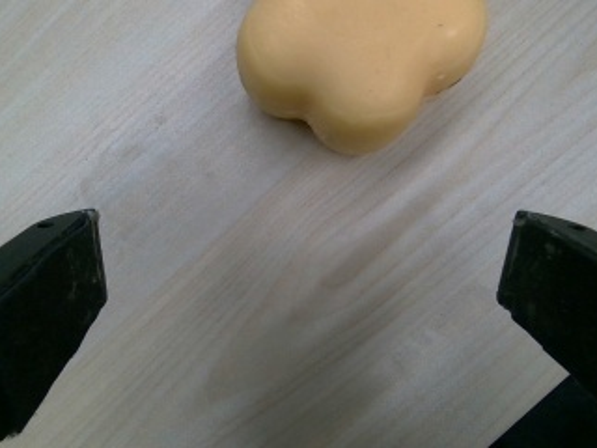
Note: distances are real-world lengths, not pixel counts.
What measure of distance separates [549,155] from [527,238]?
6.4cm

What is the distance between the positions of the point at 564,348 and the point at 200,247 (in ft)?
0.317

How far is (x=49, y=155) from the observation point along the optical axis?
0.421ft

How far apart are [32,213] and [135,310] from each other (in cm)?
4.7

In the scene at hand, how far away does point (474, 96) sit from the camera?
0.435 feet

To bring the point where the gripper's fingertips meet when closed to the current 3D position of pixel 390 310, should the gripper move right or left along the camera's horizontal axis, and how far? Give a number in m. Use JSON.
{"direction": "right", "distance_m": 0.026}

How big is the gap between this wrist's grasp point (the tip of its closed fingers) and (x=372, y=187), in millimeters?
31

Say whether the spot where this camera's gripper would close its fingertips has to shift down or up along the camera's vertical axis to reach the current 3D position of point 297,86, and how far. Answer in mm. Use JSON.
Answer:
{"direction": "up", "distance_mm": 36}

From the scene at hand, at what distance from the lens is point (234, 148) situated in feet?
0.426

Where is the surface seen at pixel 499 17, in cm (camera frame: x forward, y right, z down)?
(13.4, 6.4, -6.7)

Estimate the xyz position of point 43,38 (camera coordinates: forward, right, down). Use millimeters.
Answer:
(130, -85, -62)

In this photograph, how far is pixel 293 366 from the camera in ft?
0.418

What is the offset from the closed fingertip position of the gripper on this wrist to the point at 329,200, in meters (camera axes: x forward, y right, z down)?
(0.018, 0.006, -0.009)

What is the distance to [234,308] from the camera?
128 mm

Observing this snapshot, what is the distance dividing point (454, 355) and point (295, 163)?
7.8 centimetres

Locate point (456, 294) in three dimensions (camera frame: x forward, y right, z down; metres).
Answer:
(0.130, 0.049, 0.022)

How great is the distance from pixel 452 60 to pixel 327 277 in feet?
0.228

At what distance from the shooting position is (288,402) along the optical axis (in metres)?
0.127

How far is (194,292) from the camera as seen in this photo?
0.128 metres

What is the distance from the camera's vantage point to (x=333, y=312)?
12.9 cm

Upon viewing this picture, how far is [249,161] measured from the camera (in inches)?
5.11
